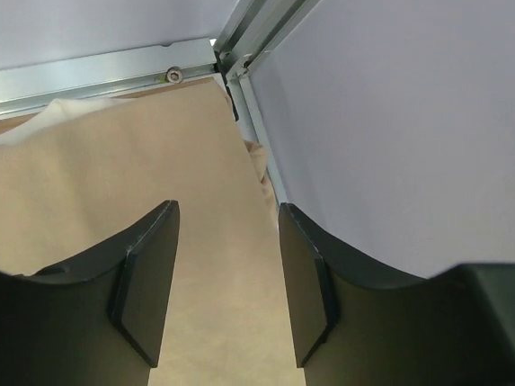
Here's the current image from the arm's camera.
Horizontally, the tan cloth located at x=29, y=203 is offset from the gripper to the left.
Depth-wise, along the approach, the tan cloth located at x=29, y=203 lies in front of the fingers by 2.7 centimeters.
